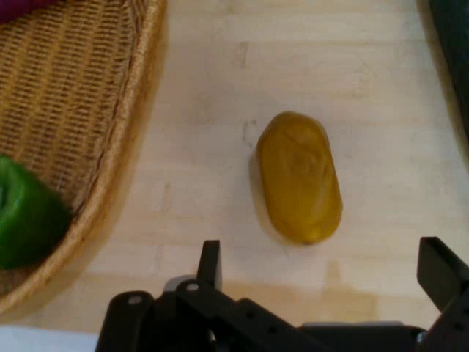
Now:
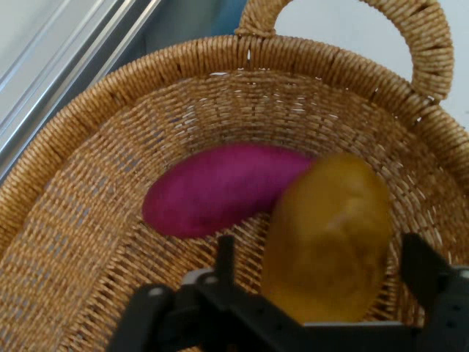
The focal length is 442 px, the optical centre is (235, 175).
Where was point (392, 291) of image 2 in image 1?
[130, 13]
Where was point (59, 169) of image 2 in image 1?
out of view
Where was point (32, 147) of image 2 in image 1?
out of view
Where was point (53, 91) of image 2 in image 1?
out of view
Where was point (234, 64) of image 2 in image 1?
out of view
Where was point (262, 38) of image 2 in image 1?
out of view
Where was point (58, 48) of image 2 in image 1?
out of view
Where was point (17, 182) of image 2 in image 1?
out of view
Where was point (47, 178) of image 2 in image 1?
out of view
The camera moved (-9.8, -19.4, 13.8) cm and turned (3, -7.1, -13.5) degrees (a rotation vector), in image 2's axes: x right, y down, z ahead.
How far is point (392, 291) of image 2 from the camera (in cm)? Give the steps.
Match in image 1: (130, 13)
Lens distortion: small
Without the rotation = (130, 13) rotated by (-3, 7.1, 13.5) degrees = (224, 28)
Shift in y = 28 - 291 = -263 px
Pixels from centre = 28 - 175 = -147 px
Depth = (focal length * move down - pixels from centre * move ahead) / shift = (442 * (-19.4) - (-147) * 13.8) / (-263) = (-8574.8 - (-2028.6)) / (-263) = -6546.2 / (-263) = 24.9 cm
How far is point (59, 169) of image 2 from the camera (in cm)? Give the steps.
Match in image 1: out of view, so can't triangulate
Depth ≈ 24.4 cm
